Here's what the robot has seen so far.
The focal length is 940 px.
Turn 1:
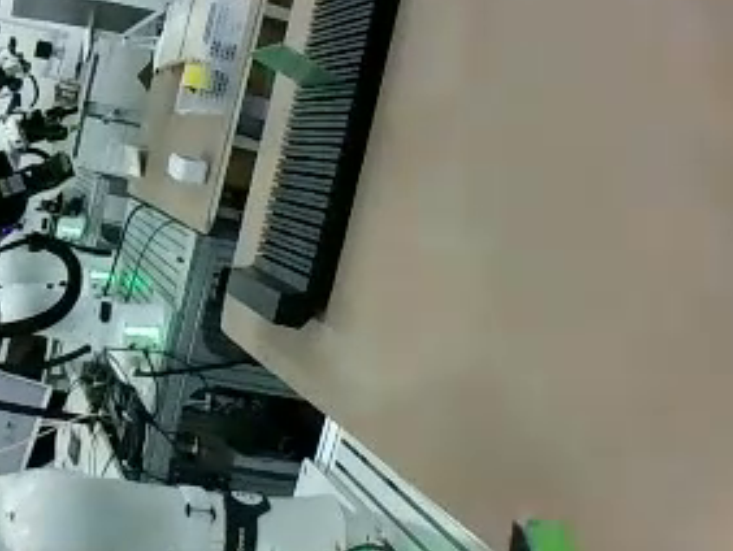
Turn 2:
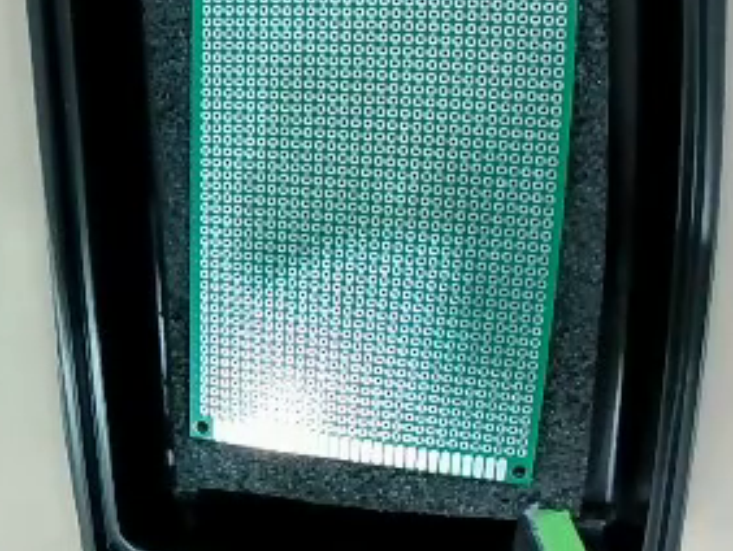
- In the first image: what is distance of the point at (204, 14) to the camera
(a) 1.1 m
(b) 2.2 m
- b
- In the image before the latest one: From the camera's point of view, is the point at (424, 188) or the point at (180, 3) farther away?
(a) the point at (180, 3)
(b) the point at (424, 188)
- a
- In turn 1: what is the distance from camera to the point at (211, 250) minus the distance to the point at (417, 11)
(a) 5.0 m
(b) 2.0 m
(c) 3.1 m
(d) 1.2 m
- d
